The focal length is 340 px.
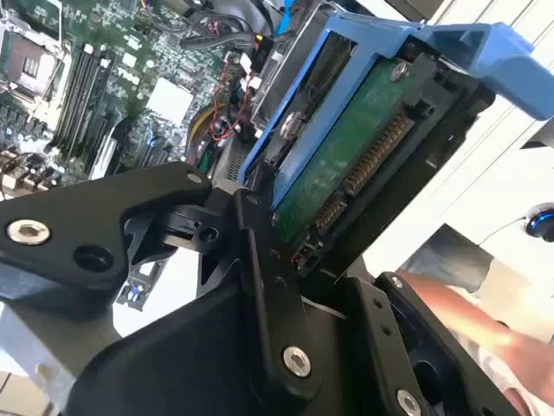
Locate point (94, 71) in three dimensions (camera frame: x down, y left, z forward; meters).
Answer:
(-0.157, 0.211, 0.396)

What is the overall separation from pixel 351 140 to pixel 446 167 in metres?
0.446

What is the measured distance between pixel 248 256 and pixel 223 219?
0.084ft

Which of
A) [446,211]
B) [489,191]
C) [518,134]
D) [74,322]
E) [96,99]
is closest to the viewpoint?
[74,322]

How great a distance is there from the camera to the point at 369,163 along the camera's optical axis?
0.100 metres

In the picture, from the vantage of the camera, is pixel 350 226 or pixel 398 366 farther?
pixel 350 226

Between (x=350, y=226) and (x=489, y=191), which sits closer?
(x=350, y=226)

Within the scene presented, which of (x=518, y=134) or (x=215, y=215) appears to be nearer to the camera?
(x=215, y=215)

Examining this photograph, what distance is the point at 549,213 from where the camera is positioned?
2.018 feet

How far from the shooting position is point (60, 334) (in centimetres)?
6.1

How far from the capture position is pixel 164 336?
0.065 meters

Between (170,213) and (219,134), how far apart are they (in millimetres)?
334

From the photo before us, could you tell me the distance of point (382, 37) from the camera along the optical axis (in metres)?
0.111

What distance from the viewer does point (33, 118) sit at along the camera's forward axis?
43.5cm

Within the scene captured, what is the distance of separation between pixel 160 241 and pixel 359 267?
6.9 cm

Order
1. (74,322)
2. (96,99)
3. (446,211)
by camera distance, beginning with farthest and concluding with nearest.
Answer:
(446,211) > (96,99) > (74,322)

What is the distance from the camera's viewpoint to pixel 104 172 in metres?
0.402

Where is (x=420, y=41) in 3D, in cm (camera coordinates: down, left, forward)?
(-4.8, -4.2, 9.8)

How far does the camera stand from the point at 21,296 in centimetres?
6.2

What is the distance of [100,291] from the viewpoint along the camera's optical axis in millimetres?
63

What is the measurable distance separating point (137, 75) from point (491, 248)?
690mm

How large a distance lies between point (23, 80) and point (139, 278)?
28.0 centimetres

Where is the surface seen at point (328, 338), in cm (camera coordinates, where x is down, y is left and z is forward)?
(3.4, -1.4, 8.9)
